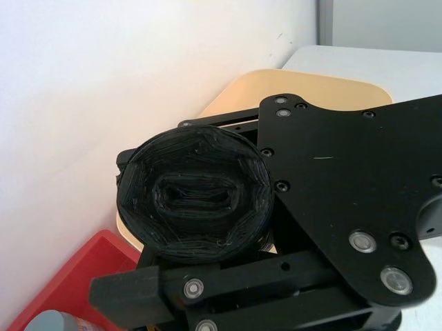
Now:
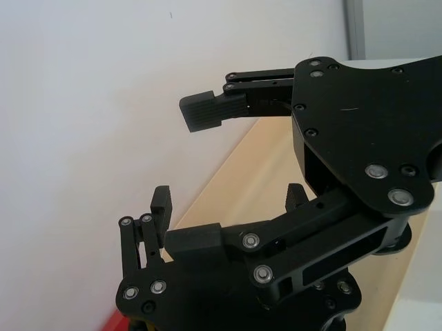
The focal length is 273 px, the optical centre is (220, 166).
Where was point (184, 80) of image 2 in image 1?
[153, 40]
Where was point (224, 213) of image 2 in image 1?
hidden
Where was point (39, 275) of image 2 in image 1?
out of view
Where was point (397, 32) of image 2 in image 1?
[363, 25]
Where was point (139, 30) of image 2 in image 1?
out of view
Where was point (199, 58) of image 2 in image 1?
[170, 19]
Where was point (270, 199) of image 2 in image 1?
hidden
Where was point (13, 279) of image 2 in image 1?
out of view
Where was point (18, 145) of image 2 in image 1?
out of view
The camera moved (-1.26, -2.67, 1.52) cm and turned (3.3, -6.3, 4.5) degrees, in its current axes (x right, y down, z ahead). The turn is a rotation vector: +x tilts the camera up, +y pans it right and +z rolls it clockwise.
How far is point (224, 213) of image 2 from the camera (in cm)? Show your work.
Match in image 1: hidden, so can't triangulate
Depth: about 43.3 cm
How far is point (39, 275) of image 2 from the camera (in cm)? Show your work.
Match in image 1: out of view, so can't triangulate
Depth: about 26.1 cm
